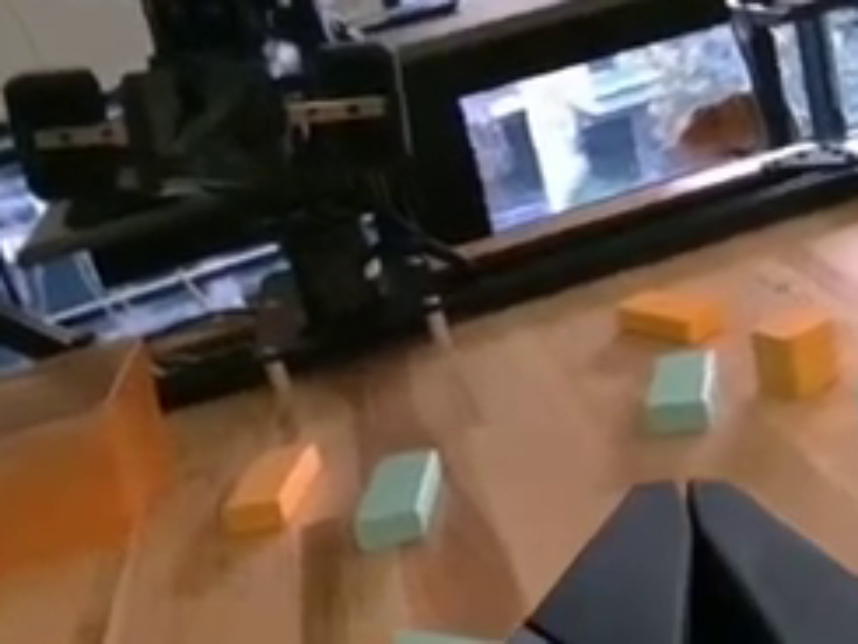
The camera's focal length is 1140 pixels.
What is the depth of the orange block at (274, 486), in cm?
58.6
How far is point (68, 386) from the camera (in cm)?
66.9
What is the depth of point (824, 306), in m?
0.64
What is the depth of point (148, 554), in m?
0.55
